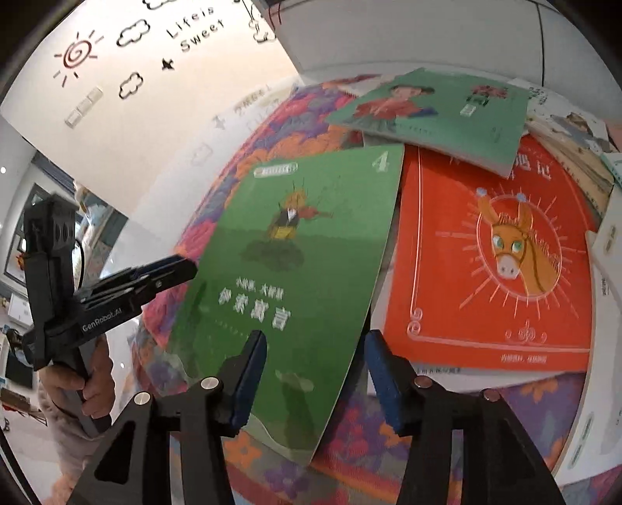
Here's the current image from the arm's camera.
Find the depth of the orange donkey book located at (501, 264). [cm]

10.8

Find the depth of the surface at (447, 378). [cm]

10.0

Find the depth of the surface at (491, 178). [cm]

12.7

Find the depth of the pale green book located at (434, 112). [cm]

16.0

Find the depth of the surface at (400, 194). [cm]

15.2

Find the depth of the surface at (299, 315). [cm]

15.0

